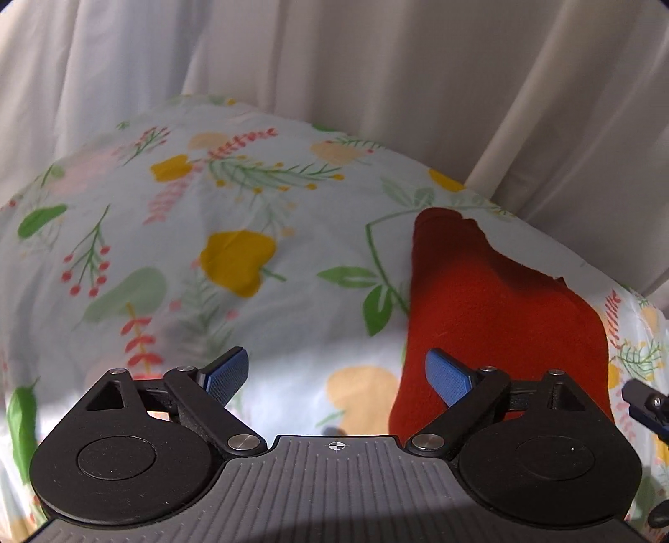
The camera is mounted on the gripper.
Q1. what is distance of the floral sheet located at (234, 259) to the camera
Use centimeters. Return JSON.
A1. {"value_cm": 27.7}

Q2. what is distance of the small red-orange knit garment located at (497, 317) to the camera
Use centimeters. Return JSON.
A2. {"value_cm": 21.4}

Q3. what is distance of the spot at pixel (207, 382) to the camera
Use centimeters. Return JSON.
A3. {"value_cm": 9.8}

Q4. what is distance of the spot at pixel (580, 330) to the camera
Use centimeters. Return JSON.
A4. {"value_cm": 22.9}

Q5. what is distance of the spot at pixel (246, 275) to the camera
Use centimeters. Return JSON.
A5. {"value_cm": 26.9}

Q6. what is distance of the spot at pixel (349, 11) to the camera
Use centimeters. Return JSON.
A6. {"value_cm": 33.3}

